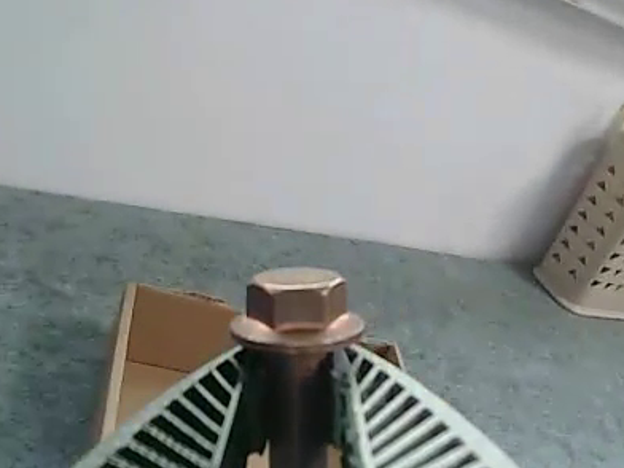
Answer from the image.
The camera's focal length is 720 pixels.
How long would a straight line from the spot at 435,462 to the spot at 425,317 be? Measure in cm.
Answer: Around 46.9 cm.
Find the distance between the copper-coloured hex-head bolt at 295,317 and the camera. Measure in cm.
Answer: Around 11.9 cm.
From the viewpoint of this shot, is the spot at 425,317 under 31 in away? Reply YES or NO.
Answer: YES.
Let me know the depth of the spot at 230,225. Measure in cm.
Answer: Around 55.5 cm.
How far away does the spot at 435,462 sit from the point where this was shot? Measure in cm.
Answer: Around 9.4 cm.
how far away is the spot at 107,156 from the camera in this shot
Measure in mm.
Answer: Around 494 mm.
